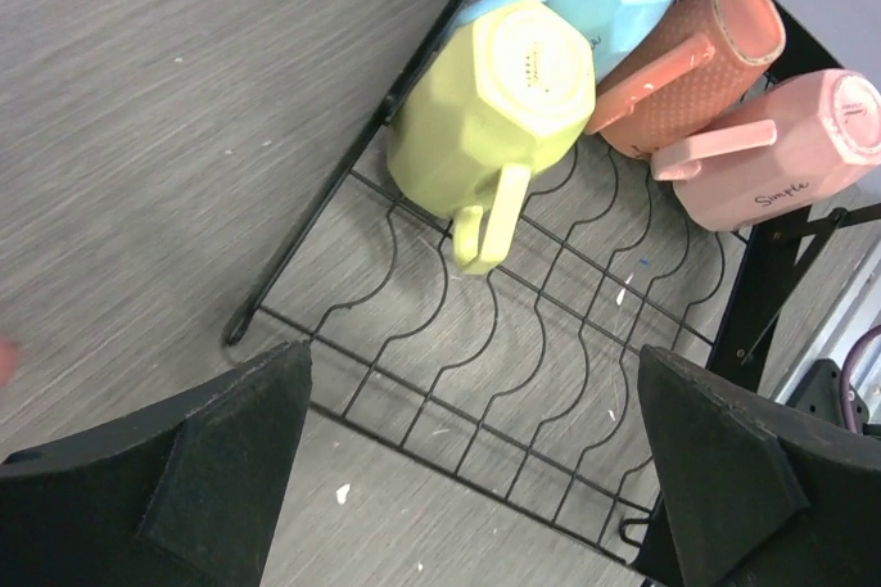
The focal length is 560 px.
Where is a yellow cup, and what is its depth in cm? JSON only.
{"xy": [492, 117], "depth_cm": 23.1}
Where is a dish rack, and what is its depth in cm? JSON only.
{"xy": [477, 367], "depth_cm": 33.2}
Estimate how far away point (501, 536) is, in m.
0.341
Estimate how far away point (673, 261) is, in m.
0.396
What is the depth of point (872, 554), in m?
0.061
